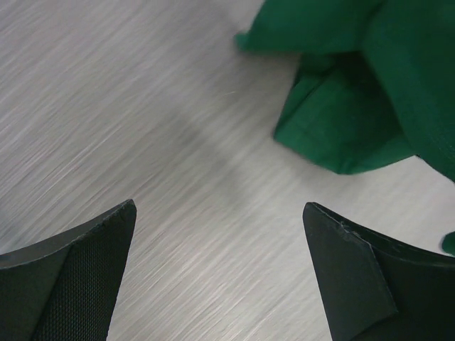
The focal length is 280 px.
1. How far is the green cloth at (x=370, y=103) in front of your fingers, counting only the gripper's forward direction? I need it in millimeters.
152mm.
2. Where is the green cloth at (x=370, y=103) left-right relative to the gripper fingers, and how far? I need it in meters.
Right: 0.150m.
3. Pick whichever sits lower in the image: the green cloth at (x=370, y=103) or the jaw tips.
The jaw tips.
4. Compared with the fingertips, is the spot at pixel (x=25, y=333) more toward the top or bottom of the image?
Bottom.
